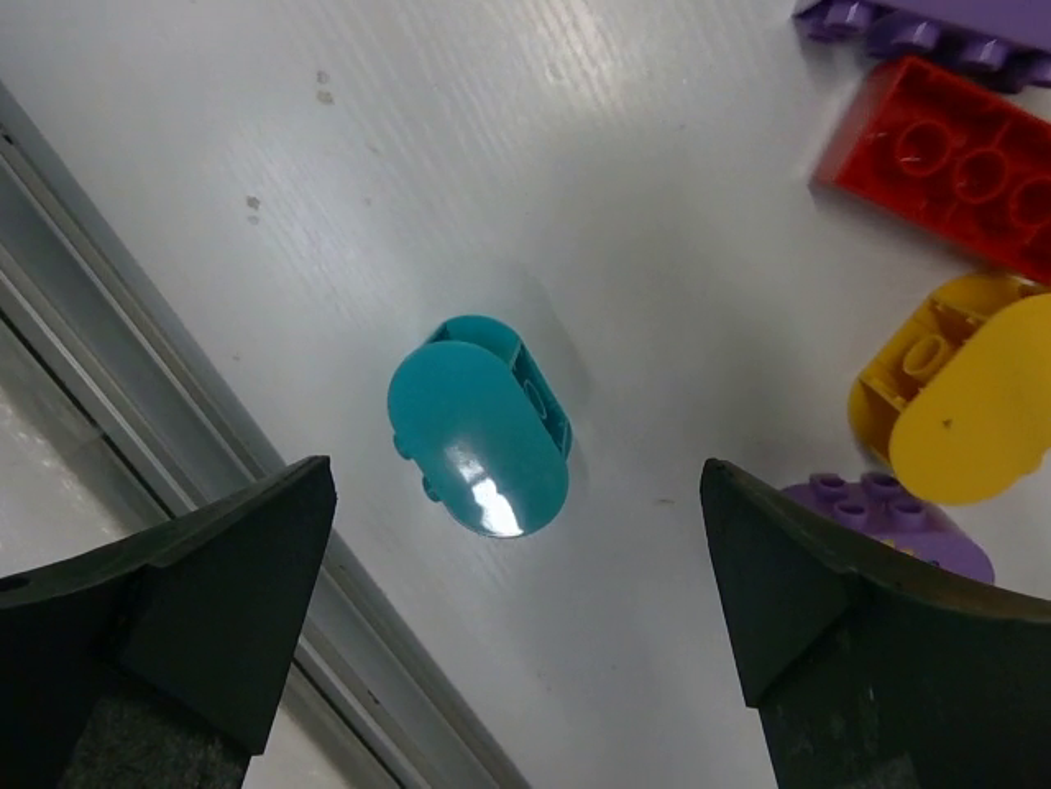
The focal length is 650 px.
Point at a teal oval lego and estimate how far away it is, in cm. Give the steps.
Position in the image: (480, 431)
Edge pixels: (424, 342), (546, 525)
Size in pixels = sqrt((546 - 424)**2 + (525 - 342)**2) = 220 px
Physical size ~ 6.2 cm
Distance = focal length * physical size / size in pixels = 650 * 6.2 / 220 = 18.3 cm
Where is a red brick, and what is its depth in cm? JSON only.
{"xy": [968, 161], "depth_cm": 15.5}
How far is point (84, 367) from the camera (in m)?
0.225
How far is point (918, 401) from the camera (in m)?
0.167
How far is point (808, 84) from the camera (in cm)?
17.1
